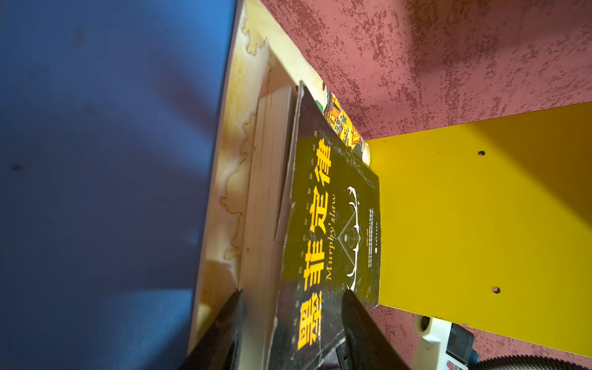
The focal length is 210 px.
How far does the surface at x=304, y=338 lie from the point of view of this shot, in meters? roughly 0.111 m
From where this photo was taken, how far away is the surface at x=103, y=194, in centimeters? roughly 6.4 cm
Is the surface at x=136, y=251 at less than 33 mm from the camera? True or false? false
